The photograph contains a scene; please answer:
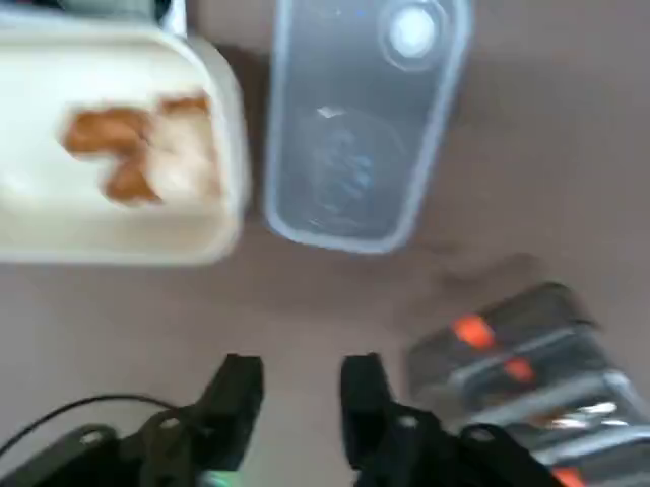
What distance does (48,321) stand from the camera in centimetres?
39.5

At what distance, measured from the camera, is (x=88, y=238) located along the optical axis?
22.8cm

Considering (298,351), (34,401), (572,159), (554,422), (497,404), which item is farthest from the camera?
(34,401)

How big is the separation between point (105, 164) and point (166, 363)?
242 mm

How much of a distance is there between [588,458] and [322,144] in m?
0.286

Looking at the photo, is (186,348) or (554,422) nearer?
(554,422)

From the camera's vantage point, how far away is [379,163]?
10.98 inches

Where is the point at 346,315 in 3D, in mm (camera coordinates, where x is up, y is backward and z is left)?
(-61, -359, -17)

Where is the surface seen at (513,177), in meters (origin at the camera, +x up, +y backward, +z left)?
(0.050, -0.277, -0.131)

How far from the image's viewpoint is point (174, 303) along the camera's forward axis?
0.369 metres

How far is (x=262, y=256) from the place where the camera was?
0.331 metres

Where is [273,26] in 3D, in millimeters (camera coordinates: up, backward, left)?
(135, -239, 33)

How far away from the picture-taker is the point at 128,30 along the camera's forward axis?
16.2 cm

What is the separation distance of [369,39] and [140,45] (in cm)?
12.9

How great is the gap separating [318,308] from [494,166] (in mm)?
188

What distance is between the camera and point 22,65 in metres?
0.228

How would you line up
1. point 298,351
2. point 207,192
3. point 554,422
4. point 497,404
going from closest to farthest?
1. point 207,192
2. point 554,422
3. point 497,404
4. point 298,351

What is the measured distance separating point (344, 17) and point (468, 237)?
0.179 meters

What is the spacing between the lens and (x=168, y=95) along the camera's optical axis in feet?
0.735

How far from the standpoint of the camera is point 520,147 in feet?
0.871

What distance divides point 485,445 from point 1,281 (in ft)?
1.462

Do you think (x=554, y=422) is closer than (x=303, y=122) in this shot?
No
